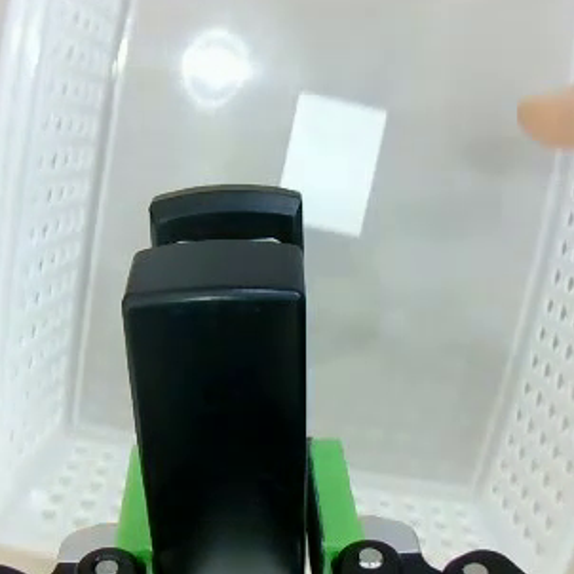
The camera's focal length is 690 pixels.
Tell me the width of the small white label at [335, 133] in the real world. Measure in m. 0.034 m.
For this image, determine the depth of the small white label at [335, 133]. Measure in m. 0.263 m.
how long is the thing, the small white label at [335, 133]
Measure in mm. 51 mm.
